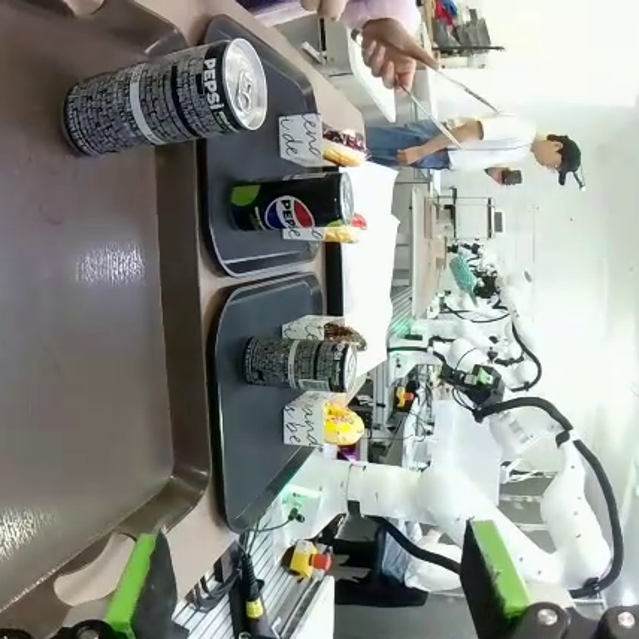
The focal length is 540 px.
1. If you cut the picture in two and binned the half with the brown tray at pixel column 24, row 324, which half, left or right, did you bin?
Left.
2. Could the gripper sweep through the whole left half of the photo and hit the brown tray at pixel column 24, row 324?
Yes.
